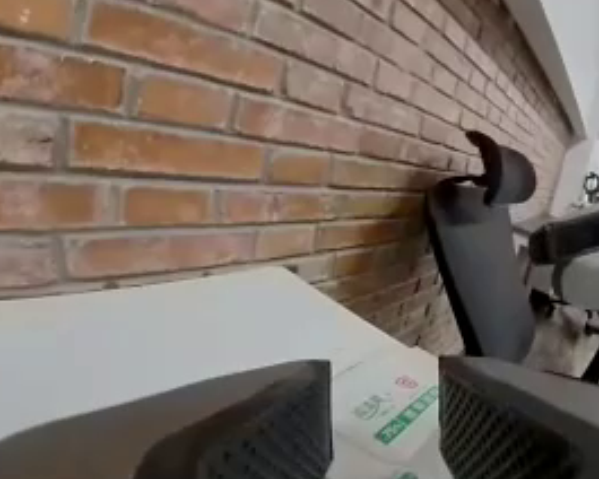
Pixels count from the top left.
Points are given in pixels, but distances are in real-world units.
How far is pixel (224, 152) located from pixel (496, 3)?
873 mm.
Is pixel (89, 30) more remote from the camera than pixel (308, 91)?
No.
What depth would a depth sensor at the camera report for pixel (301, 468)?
98 mm.
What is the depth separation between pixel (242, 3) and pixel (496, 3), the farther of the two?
343 mm.
